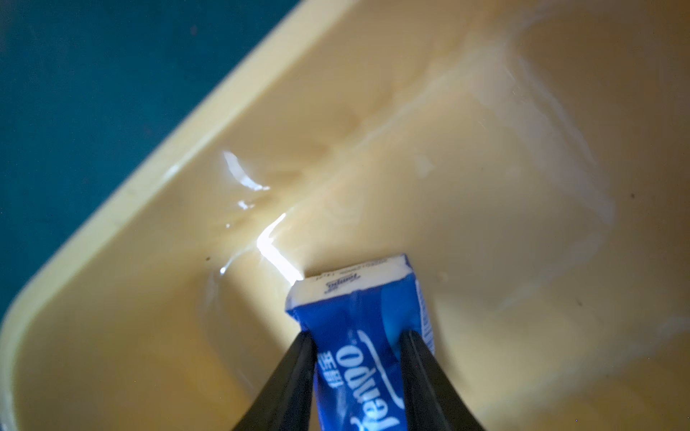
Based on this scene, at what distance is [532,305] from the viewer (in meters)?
0.11

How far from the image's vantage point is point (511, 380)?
116mm

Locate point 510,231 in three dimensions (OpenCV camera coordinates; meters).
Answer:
(0.071, 0.008, 0.106)

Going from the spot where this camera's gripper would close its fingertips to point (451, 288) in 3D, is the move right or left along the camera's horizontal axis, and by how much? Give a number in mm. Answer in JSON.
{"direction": "right", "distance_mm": 48}

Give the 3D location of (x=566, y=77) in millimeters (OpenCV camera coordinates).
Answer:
(86, -50, 95)

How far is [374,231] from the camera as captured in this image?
113 millimetres

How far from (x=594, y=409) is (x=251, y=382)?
161 mm

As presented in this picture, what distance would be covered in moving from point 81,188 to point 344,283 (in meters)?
0.15

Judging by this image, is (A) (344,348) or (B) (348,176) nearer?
(A) (344,348)

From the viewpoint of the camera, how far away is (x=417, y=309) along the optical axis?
89 mm

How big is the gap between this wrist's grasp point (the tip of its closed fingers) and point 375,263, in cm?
3.4

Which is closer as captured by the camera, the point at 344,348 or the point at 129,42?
the point at 344,348

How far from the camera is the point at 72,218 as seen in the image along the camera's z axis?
132 millimetres

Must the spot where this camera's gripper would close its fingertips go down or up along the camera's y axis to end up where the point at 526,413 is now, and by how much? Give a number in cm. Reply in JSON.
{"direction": "down", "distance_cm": 4.0}

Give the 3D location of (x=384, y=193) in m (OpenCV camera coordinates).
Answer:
(0.017, -0.008, 0.110)

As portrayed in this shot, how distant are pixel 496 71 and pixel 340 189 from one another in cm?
7.7

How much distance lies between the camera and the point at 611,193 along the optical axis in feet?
0.33

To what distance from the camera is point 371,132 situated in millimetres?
103

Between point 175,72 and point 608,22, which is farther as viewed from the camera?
point 175,72

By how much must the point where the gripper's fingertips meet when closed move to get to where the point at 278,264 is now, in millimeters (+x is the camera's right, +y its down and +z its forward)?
(-35, -27, 26)

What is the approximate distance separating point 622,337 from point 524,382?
0.05m

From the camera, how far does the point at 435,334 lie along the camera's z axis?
0.12 m

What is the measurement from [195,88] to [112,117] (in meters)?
0.05

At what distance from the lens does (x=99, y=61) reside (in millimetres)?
118

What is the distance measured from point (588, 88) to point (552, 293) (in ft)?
0.27
